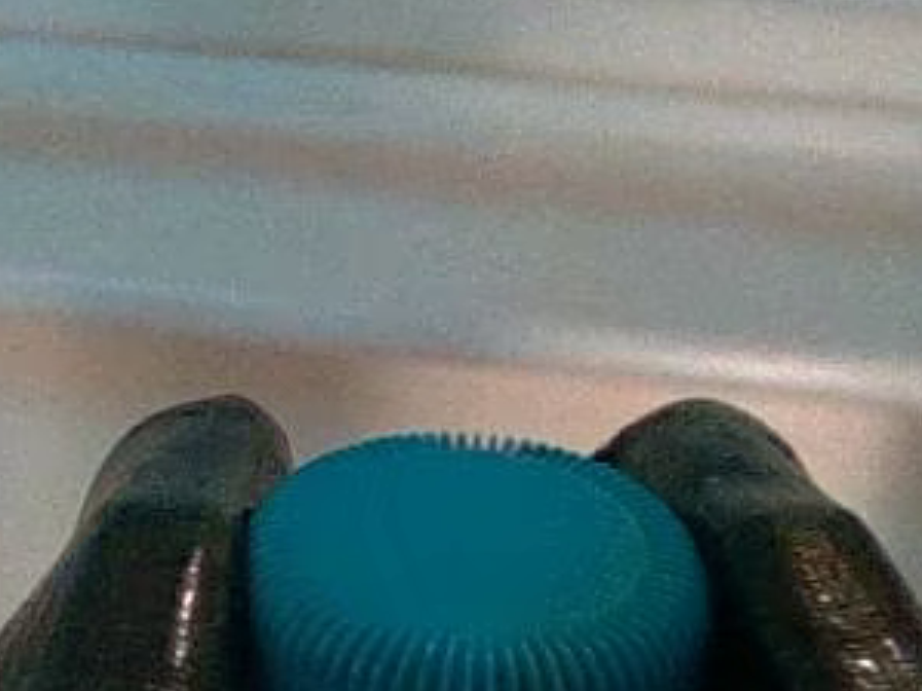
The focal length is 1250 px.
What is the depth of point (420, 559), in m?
0.073
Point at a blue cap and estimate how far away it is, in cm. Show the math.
Location: (476, 606)
Edges: (257, 666), (695, 666)
Size in the image = 695 - 257 = 438 px
True size ~ 2.5 cm
Depth = focal length * true size / size in the image = 1250 * 2.5 / 438 = 7.1 cm
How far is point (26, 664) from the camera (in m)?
0.064
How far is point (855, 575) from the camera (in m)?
0.069
